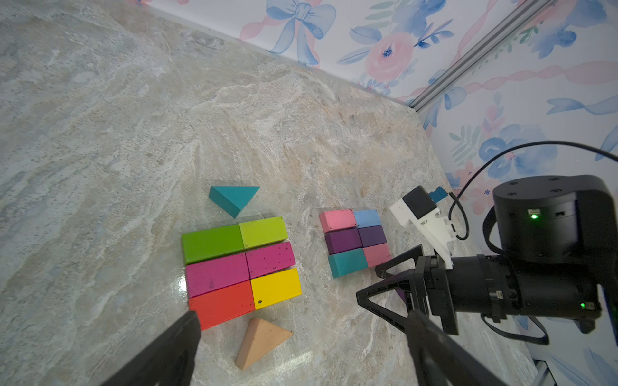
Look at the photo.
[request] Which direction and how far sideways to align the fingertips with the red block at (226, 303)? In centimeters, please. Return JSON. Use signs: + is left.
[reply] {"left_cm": 7.9}
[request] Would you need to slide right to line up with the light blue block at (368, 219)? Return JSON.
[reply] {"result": true}
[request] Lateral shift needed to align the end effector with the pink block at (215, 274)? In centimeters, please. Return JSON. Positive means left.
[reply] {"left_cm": 9.2}
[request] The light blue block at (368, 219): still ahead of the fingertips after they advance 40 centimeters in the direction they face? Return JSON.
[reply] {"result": false}
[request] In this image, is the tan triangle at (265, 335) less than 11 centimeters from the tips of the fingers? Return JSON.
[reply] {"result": false}
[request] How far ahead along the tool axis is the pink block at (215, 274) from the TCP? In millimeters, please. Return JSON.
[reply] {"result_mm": 104}
